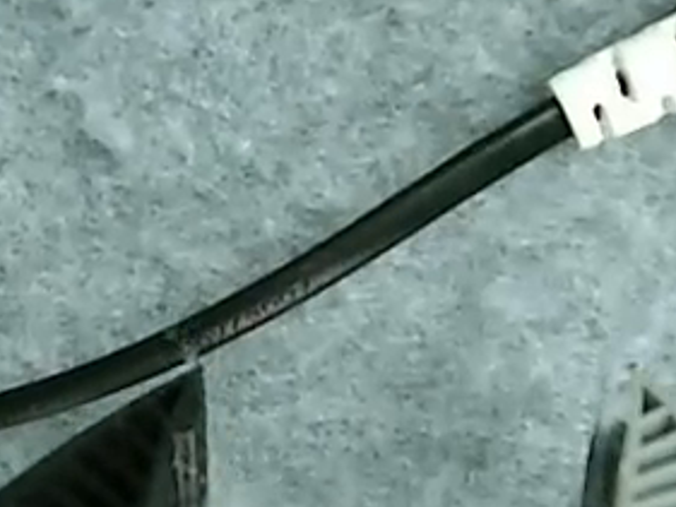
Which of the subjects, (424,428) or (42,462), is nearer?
(42,462)

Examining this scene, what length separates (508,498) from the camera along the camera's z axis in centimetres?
16.0

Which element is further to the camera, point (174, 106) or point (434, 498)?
point (434, 498)

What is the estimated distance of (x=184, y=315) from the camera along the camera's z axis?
5.67 inches

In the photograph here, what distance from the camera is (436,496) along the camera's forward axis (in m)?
0.159

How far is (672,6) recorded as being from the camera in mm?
128

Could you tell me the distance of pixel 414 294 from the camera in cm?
14.4

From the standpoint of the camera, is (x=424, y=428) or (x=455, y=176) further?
(x=424, y=428)

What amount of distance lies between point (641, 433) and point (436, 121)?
0.044 metres

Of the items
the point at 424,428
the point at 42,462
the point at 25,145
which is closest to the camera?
the point at 42,462

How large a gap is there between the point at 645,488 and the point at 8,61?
0.085 metres

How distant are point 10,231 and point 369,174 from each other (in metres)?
0.047

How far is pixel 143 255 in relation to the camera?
14.0cm

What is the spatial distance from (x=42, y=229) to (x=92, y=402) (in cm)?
2.7

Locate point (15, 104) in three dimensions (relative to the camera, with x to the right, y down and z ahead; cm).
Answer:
(-3.9, -1.8, 13.0)

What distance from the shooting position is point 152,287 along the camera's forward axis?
0.466 ft

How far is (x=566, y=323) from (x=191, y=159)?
0.178 feet

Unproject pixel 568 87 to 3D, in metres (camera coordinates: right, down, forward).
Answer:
(0.025, -0.018, 0.122)

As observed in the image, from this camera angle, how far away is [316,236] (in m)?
0.139

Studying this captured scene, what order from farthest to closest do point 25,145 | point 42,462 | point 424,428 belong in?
point 424,428
point 25,145
point 42,462

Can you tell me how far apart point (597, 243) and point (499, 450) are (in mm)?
34

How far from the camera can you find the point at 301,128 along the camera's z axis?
13.3cm

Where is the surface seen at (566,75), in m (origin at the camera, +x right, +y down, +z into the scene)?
(0.025, -0.020, 0.123)
